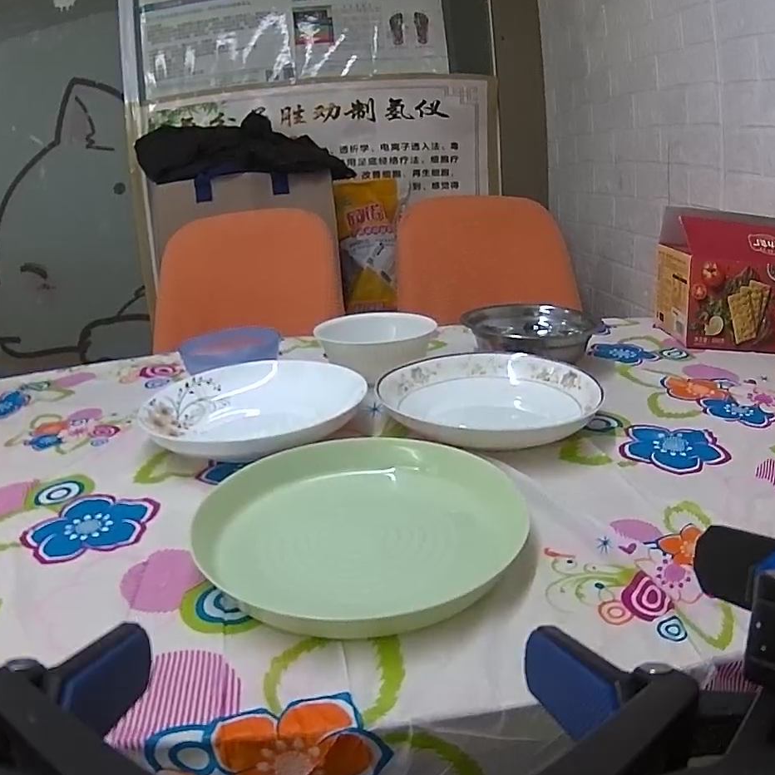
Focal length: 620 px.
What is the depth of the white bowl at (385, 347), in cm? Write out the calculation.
True size ≈ 9.3 cm
Edges: (324, 350), (427, 344)
Size in pixels = √((427 - 324)² + (350 - 344)²) = 103 px
Distance = focal length × true size / size in pixels = 620 × 9.3 / 103 = 56.0 cm
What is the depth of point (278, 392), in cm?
53.6
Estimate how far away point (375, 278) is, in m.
1.453
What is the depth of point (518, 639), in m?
0.260
